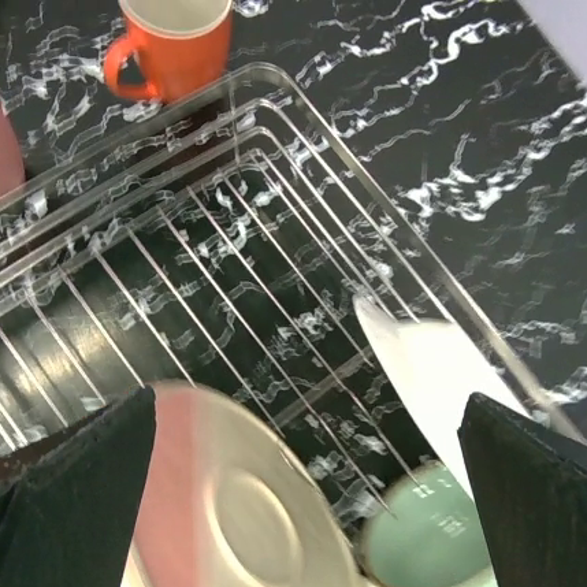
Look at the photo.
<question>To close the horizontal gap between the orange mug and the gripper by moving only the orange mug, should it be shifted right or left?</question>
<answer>right</answer>
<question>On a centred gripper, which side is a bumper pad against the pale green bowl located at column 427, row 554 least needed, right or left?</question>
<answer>left</answer>
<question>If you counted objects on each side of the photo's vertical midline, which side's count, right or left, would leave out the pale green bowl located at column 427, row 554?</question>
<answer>left</answer>
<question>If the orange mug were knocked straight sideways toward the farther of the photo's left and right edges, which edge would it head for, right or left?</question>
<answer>right</answer>
